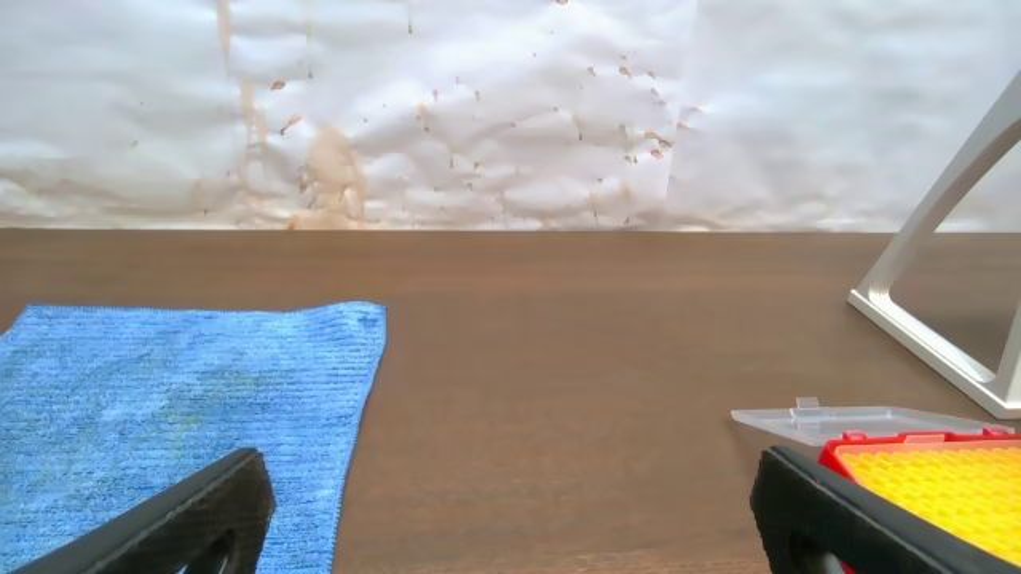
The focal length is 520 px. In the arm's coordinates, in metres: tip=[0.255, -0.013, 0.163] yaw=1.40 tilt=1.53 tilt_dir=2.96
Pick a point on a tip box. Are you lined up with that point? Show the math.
Tip box: at (934, 475)
Where the gripper would land, going straight down: below the image
Offset right in the image: about 0.208 m
Offset up in the image: about 0.117 m
Image right, in the arm's axes = (cos(yaw), sin(yaw)) = (cos(1.40), sin(1.40)) = (0.170, 0.985)
Image up, in the arm's axes = (-sin(yaw), cos(yaw)) = (-0.985, 0.170)
Move = offset right * image right + offset up * image up = 0.208 * (0.170, 0.985) + 0.117 * (-0.985, 0.170) = (-0.080, 0.225) m
Target = tip + move = (0.255, -0.013) + (-0.080, 0.225) = (0.175, 0.212) m
Distance to move = sqrt((-0.080)^2 + 0.225^2) = 0.239 m
Lined up (within 0.02 m)? 0.239 >= 0.02, so no
